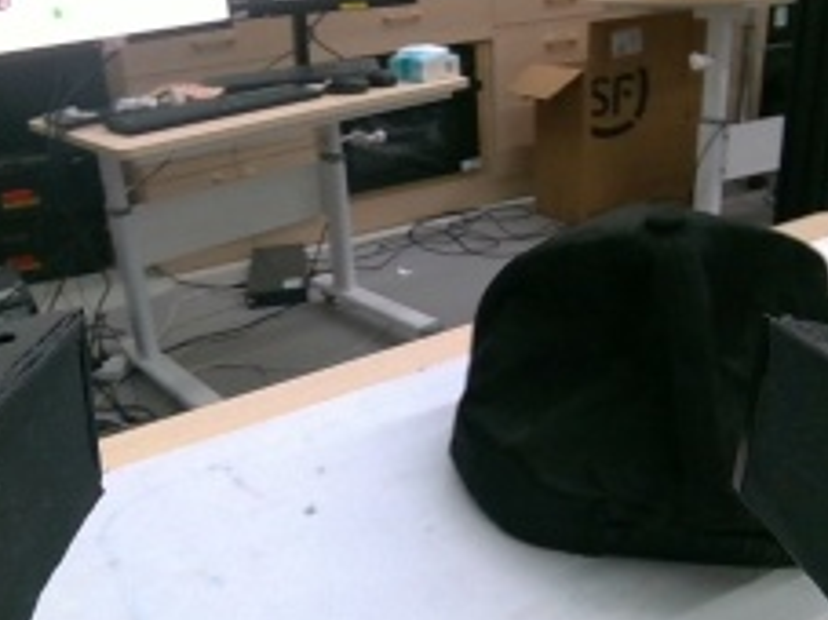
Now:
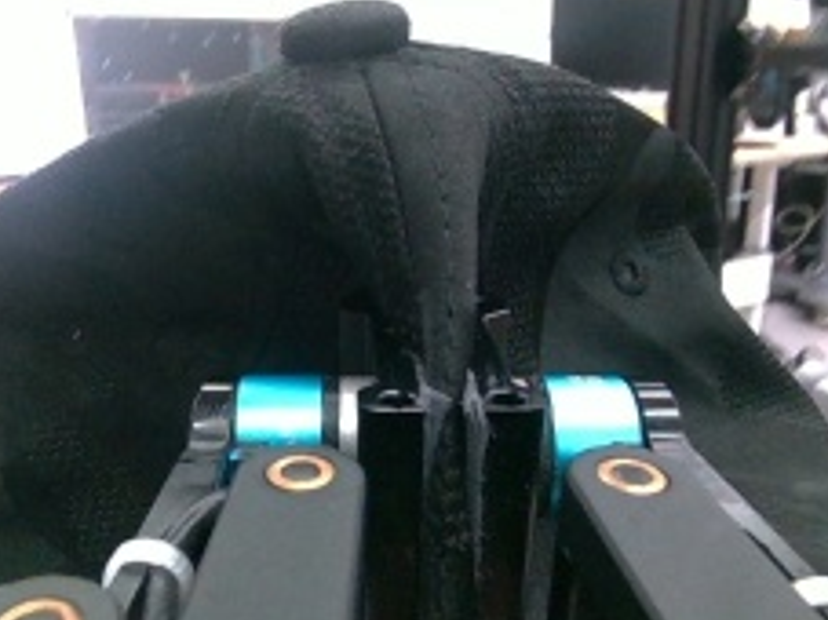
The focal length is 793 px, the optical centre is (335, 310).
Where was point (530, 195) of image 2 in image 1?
moved
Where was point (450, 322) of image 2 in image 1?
moved
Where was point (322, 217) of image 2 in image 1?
moved
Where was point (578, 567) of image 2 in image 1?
on the gripper
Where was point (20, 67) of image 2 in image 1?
out of view
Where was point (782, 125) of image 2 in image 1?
out of view
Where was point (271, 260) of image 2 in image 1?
moved
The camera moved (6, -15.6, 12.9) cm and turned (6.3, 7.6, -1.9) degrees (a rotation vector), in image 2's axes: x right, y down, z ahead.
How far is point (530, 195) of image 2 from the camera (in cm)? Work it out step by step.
In image 1: it moved, so can't triangulate
Estimated depth: about 10.8 cm
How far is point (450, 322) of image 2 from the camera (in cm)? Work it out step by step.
In image 1: it moved, so can't triangulate
Estimated depth: about 9.1 cm
